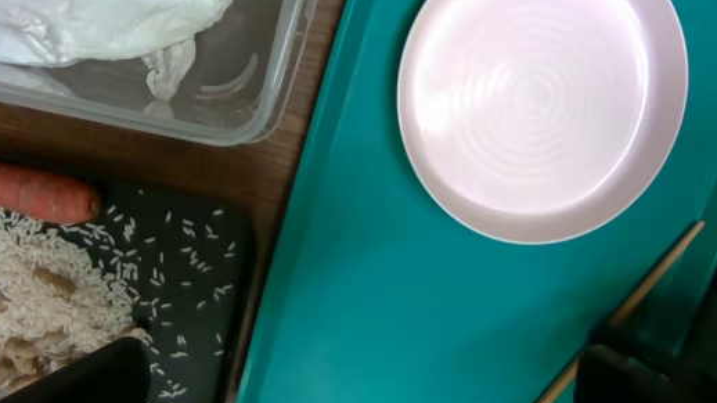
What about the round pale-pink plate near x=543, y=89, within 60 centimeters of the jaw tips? Yes.
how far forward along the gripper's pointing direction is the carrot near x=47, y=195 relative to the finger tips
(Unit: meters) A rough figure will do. 0.15
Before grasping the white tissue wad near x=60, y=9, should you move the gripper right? No.
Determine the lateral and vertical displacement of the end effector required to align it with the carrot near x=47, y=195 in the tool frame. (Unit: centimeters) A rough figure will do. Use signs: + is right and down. -17, 3
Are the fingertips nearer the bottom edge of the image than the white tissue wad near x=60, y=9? Yes.
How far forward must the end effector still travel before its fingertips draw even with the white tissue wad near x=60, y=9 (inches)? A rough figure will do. 7
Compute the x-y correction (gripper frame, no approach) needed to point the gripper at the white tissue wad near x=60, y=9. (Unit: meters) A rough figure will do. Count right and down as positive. -0.15, -0.06
